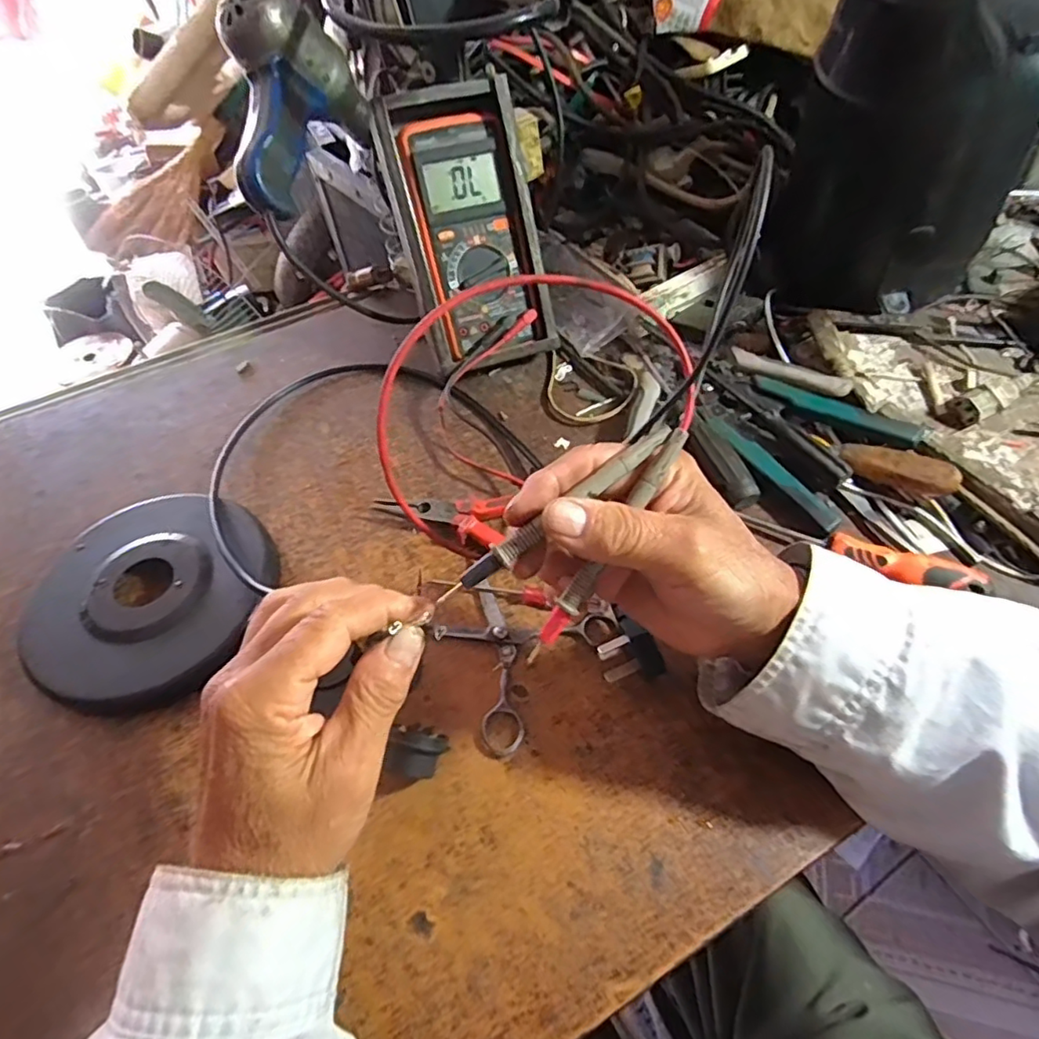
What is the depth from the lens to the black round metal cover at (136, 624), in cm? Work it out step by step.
Edge pixels: (39, 583), (278, 583)
Physical size parallel to the image plane ≈ 16.1 cm
Size in pixels = 278 − 39 = 239 px
Focal length ≈ 590 px
Distance = focal length × physical size ÷ size in pixels = 590 × 16.1 ÷ 239 = 39.7 cm
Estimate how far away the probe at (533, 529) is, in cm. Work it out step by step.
Edge pixels: (439, 605), (668, 425)
Physical size parallel to the image plane ≈ 12.4 cm
Size in pixels = √((668 − 439)² + (605 − 425)²) = 291 px
Distance = focal length × physical size ÷ size in pixels = 590 × 12.4 ÷ 291 = 25.1 cm
